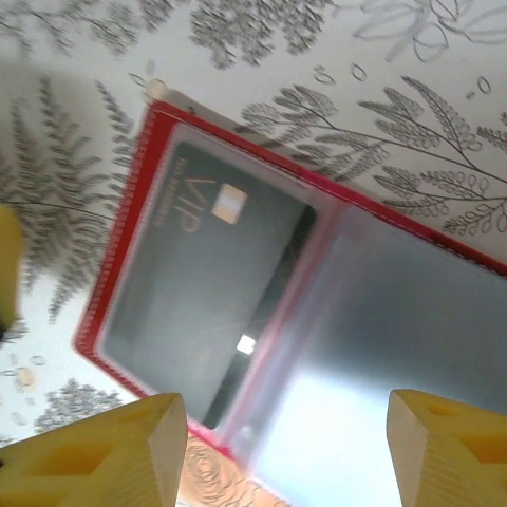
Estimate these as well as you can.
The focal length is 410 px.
**Question:** I need to line up with the wallet. How far sideways?
**Answer:** left by 0.6 centimetres

**Question:** Please estimate how far the wallet lies ahead of the gripper tips along its pointing axis.
1: 9.9 centimetres
2: 2.4 centimetres
3: 4.8 centimetres
**Answer:** 3: 4.8 centimetres

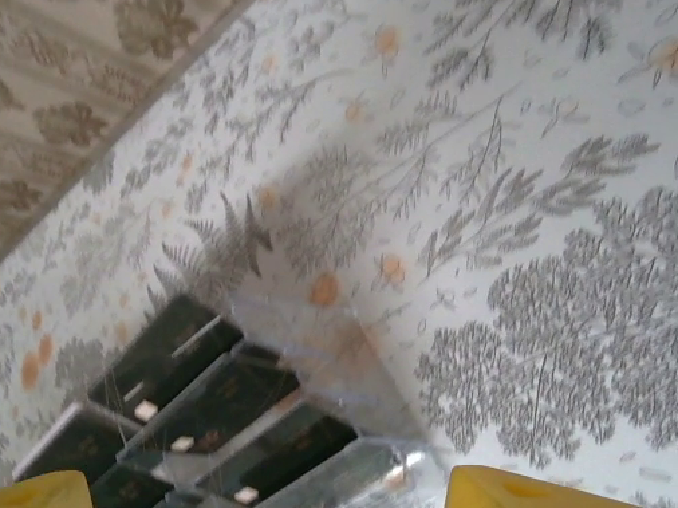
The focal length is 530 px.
**Question:** I need to line up with the card at <85, 441>. How far sideways?
1: left by 9.2 centimetres
2: right by 9.2 centimetres
**Answer:** 1: left by 9.2 centimetres

**Question:** Please estimate how far the card at <85, 441> lies ahead of the gripper tips along its pointing axis.
1: 26.0 centimetres
2: 14.5 centimetres
3: 8.1 centimetres
4: 46.6 centimetres
**Answer:** 2: 14.5 centimetres

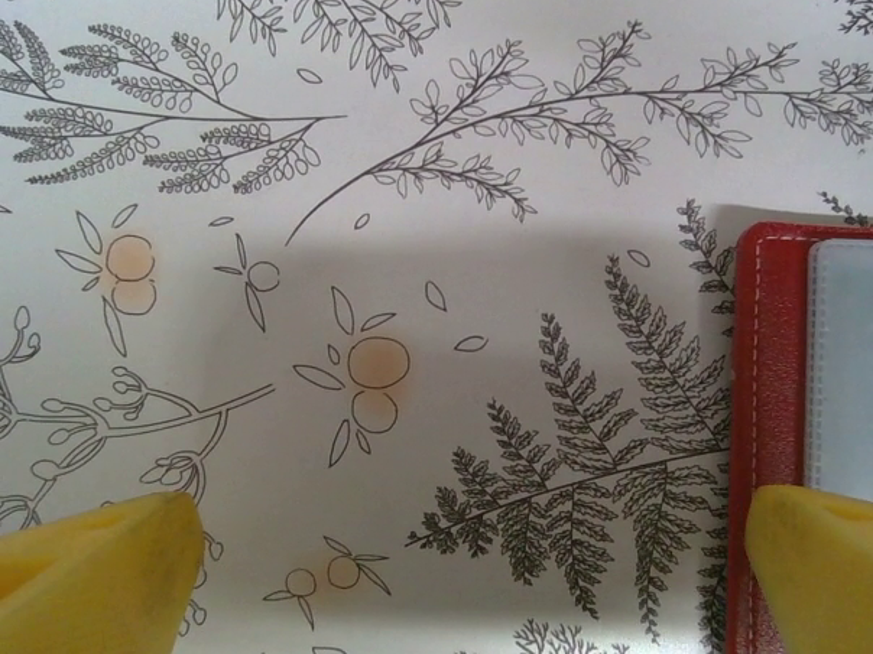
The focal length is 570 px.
**Question:** I need to line up with the wallet at <775, 279>. How far sideways?
1: right by 5.7 centimetres
2: left by 5.7 centimetres
**Answer:** 1: right by 5.7 centimetres

**Question:** Please estimate how far the wallet at <775, 279> lies ahead of the gripper tips along its pointing axis.
1: 2.0 centimetres
2: 3.0 centimetres
**Answer:** 2: 3.0 centimetres

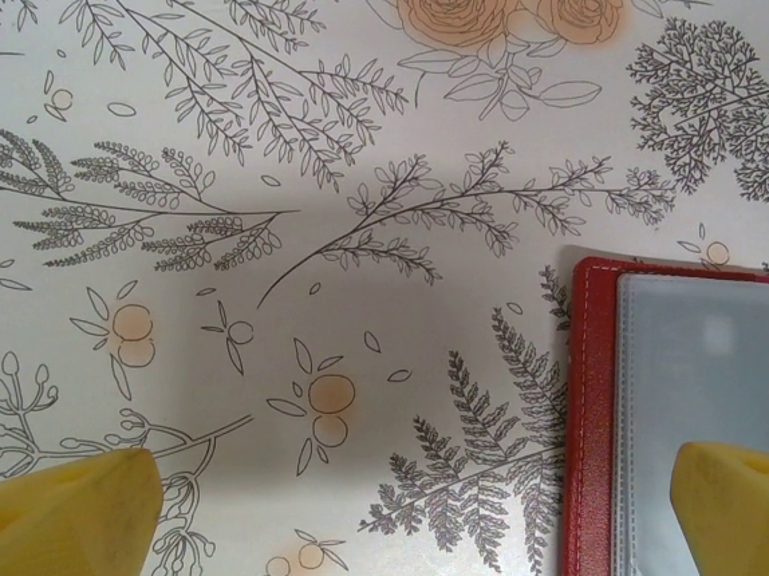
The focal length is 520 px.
**Question:** I need to line up with the red card holder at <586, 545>. How far sideways?
1: right by 4.7 centimetres
2: left by 4.7 centimetres
**Answer:** 1: right by 4.7 centimetres

**Question:** Please estimate how far the red card holder lies ahead of the gripper tips along its pointing axis.
1: 12.3 centimetres
2: 5.8 centimetres
3: 1.3 centimetres
4: 2.7 centimetres
**Answer:** 4: 2.7 centimetres

